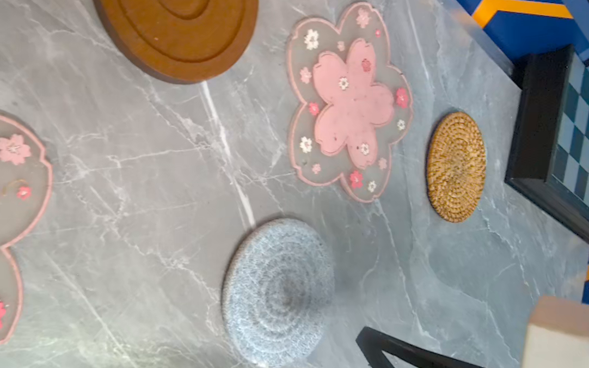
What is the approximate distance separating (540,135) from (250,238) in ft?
1.341

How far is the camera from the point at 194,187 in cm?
23.0

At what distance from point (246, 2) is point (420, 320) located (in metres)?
0.336

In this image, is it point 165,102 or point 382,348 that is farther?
point 382,348

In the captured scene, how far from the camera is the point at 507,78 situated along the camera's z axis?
521mm

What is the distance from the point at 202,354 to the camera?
24.0 cm

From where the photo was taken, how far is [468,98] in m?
0.463

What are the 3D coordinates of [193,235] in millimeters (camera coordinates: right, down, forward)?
(-67, 32, 231)

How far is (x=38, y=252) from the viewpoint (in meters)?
0.166

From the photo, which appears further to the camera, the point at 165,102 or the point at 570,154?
the point at 570,154

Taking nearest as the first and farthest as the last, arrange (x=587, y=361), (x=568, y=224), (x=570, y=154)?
(x=587, y=361), (x=570, y=154), (x=568, y=224)

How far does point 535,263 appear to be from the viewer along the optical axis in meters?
0.603

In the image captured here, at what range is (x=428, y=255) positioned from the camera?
42.3 centimetres

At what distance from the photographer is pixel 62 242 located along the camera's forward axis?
0.573 feet

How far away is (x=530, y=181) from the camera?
52.1 centimetres

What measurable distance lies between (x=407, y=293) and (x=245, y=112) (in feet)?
0.817

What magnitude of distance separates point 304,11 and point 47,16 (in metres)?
0.186

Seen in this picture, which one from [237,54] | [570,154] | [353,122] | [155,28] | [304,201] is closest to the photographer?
[155,28]

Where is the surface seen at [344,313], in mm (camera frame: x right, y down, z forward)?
(39, 105, 339)

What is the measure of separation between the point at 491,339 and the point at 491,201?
160mm

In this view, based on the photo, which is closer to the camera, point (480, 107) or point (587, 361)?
point (587, 361)

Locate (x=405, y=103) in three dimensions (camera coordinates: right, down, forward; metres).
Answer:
(0.095, -0.069, 0.379)

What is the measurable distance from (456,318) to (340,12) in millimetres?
337
